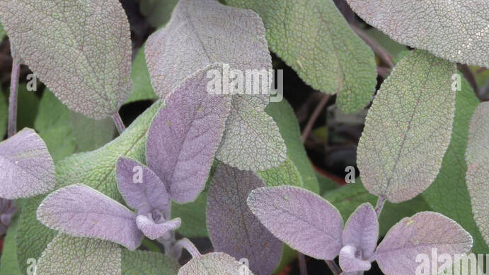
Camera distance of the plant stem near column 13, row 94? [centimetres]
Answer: 36.5 cm.
